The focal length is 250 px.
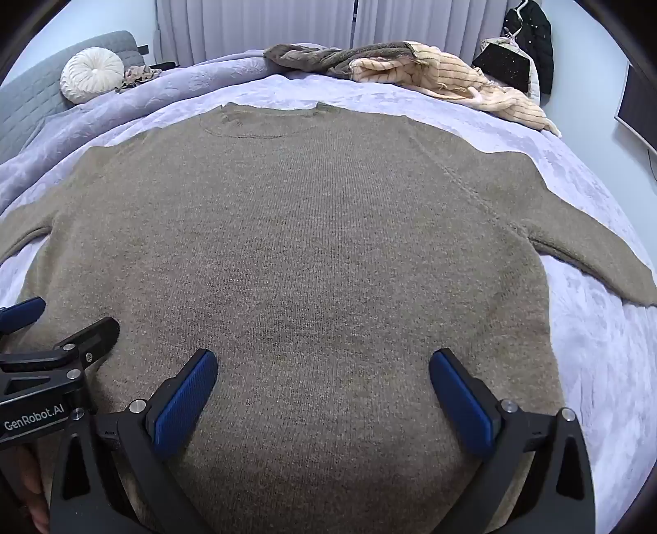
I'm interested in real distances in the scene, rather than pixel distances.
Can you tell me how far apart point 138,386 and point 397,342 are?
0.111 m

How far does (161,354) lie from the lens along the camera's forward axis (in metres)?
0.089

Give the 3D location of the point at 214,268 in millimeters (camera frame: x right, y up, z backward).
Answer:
(-54, 7, -119)

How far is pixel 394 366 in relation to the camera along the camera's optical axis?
90 mm

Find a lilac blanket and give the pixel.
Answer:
(595,349)

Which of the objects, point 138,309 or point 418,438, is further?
point 138,309

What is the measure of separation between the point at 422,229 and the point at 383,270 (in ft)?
0.156

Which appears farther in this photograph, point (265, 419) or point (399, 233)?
point (399, 233)

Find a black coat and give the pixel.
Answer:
(529,32)

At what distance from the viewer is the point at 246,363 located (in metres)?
0.090

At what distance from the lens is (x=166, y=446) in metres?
0.054

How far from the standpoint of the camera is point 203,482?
0.063 m

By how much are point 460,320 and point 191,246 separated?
0.143m

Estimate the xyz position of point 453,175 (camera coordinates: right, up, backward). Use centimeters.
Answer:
(11.2, 9.0, -18.1)

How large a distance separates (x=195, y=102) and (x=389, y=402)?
19.08 inches

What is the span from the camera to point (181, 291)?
110 millimetres

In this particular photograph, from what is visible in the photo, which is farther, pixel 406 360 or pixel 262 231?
pixel 262 231

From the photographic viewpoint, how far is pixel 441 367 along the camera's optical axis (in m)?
0.084

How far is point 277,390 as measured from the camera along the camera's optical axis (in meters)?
0.084
